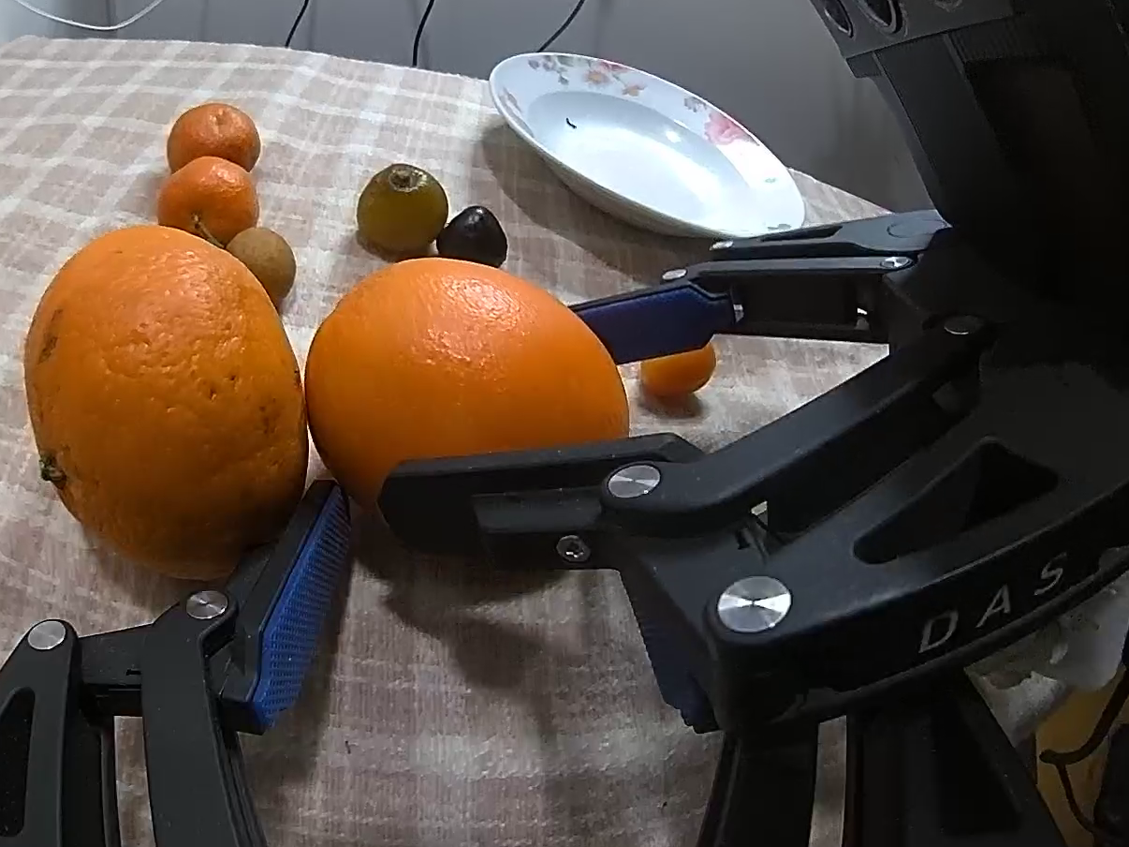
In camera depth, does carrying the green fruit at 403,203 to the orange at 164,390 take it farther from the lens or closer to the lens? closer
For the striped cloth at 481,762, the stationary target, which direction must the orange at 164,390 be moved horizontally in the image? right
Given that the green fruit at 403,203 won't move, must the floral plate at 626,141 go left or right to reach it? left
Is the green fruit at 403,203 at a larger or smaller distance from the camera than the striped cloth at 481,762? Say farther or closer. farther
